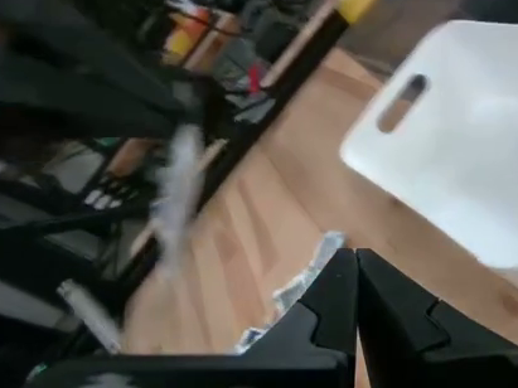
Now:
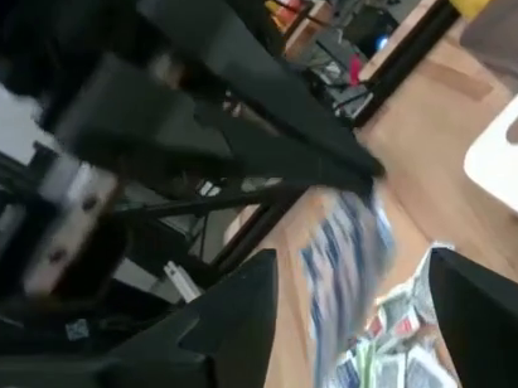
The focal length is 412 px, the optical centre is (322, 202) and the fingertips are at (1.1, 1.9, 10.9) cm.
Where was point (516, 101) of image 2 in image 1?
[382, 95]
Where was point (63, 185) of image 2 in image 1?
out of view
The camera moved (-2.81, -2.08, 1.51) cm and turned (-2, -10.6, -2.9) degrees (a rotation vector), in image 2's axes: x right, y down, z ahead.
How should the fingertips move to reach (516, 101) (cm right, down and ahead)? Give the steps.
In image 1: (382, 95)
Lens distortion: small
Corrected for the turn = (382, 95) rotated by (2, 10.6, 2.9) degrees = (470, 79)
Disparity in x = 470 - 516 = -46 px
Pixels from centre = 470 - 322 = 148 px
Depth = (focal length * move right - pixels from centre * move ahead) / disparity = (412 * (-2.81) - 148 * 1.51) / (-46) = (-1157.72 - 223.48) / (-46) = -1381.2 / (-46) = 30.0 cm
Right of the camera = (x - centre x) * depth / focal length = (516 - 322) * 30.0 / 412 = 14.1 cm
Down from the camera = (y - centre y) * depth / focal length = (101 - 202) * 30.0 / 412 = -7.4 cm
Offset = (right, down, depth) - fingertips = (14.1, -7.4, 30.0) - (1.1, 1.9, 10.9) = (13.0, -9.3, 19.1) cm
Would the fingertips close on that exact spot? no
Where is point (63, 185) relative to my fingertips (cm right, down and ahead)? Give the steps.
In image 1: out of view, so can't triangulate
Depth by eye ~ 12.2 cm
Right of the camera = (x - centre x) * depth / focal length = (63 - 322) * 12.2 / 412 = -7.7 cm
Down from the camera = (y - centre y) * depth / focal length = (185 - 202) * 12.2 / 412 = -0.5 cm
Offset = (right, down, depth) - fingertips = (-7.7, -0.5, 12.2) - (1.1, 1.9, 10.9) = (-8.8, -2.4, 1.3) cm
Would the fingertips close on that exact spot? no
